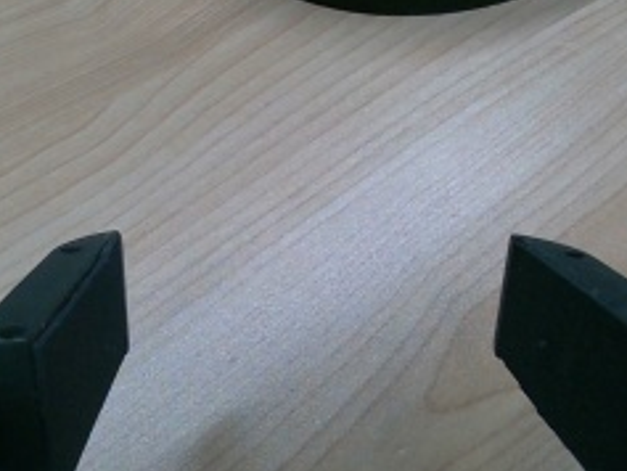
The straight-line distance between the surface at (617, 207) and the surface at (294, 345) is 9cm.
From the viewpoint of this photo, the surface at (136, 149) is 17cm away.
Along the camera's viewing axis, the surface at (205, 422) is 12cm out.
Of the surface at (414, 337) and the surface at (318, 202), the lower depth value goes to the surface at (414, 337).
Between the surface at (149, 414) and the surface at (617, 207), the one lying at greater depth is the surface at (617, 207).
